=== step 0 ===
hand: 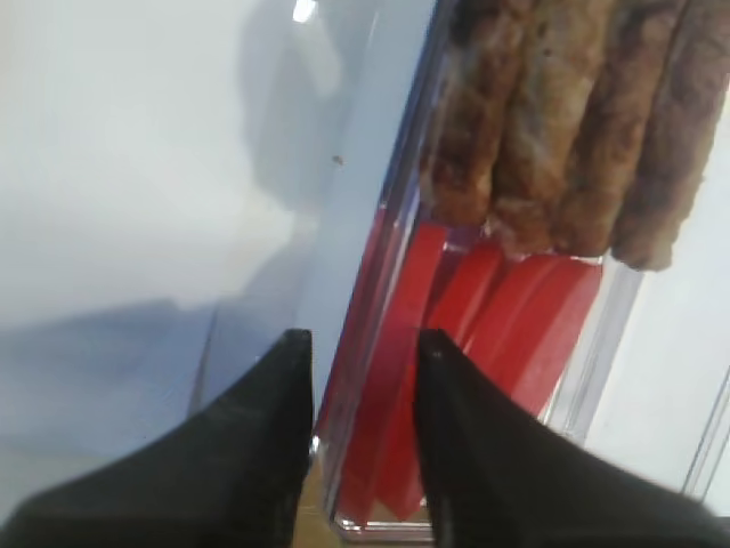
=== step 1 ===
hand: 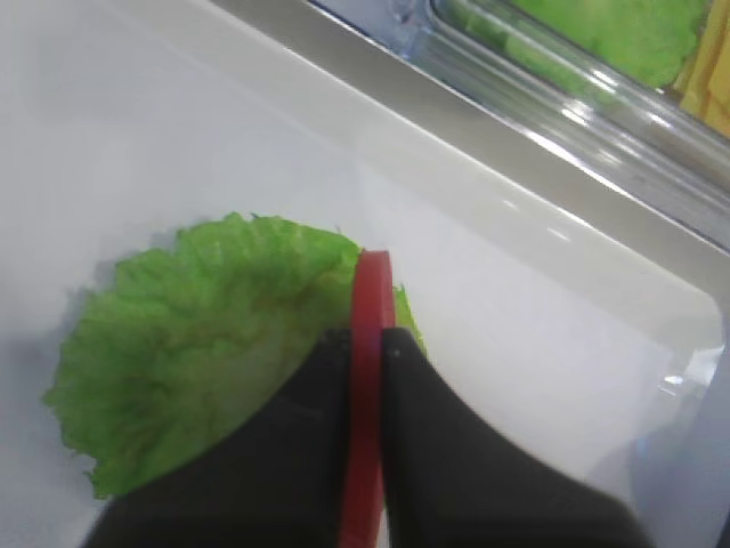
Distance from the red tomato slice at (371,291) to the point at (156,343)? 9.0 cm
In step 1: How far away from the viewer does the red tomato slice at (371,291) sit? 12.3 cm
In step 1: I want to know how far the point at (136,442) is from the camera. 17.7 cm
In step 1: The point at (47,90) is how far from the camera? 19.8 cm
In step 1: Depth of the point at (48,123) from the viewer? 19.8 cm
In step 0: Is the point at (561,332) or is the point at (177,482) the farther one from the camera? the point at (561,332)
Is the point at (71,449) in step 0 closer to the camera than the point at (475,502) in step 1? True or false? false
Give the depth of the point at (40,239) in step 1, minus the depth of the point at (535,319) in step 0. 4.8 cm
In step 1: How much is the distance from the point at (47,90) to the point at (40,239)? 5.3 cm
